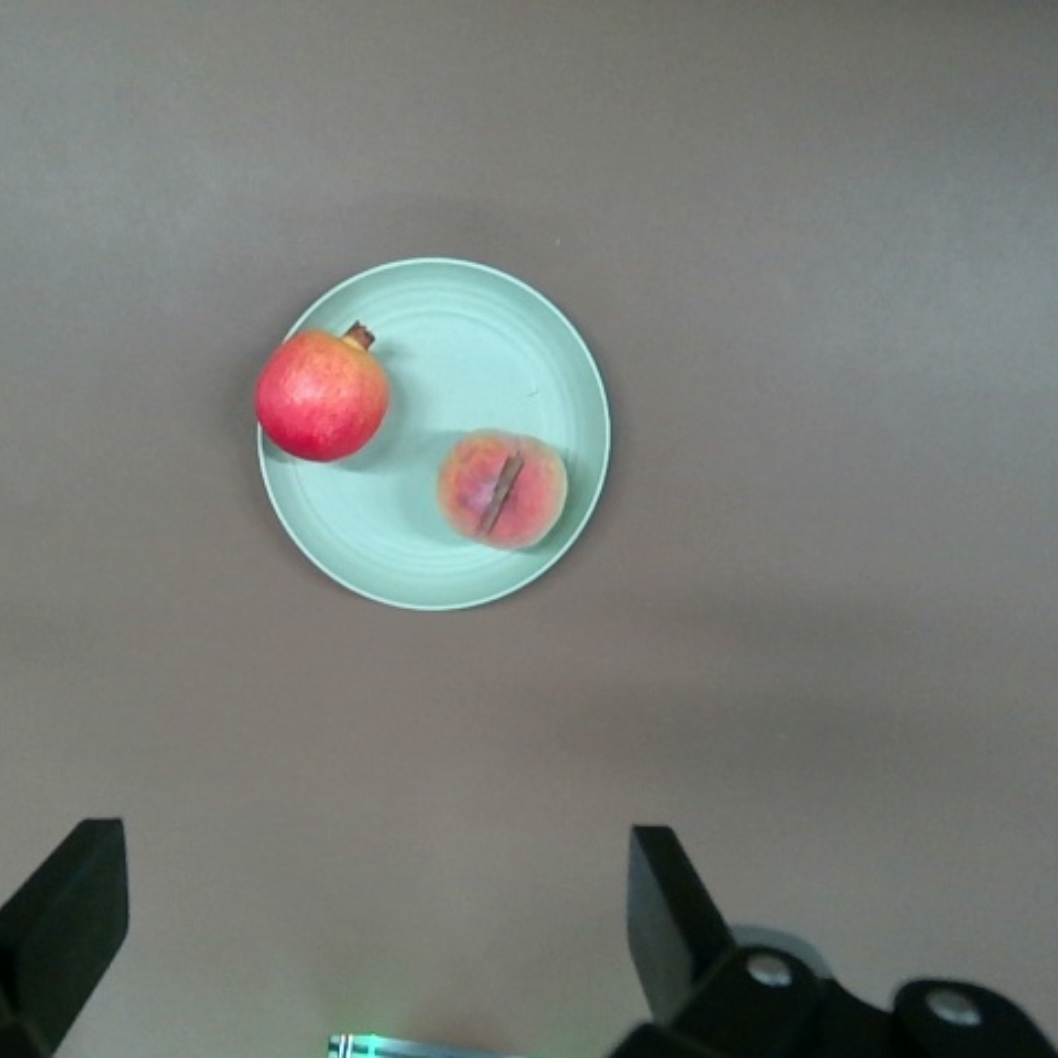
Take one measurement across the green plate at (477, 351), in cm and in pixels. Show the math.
True size ≈ 22.8 cm
Edges: (384, 603), (491, 269)
Size in the image = sqrt((491 - 384)^2 + (603 - 269)^2) = 351 px
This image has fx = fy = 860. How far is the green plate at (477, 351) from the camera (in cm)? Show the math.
Distance = focal length * true size / size in the image = 860 * 22.8 / 351 = 55.9 cm
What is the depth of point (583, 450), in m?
0.56
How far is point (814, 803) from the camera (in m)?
0.62
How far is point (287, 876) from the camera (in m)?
0.64
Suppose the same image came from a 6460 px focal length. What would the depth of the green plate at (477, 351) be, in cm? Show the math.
Distance = focal length * true size / size in the image = 6460 * 22.8 / 351 = 419.6 cm
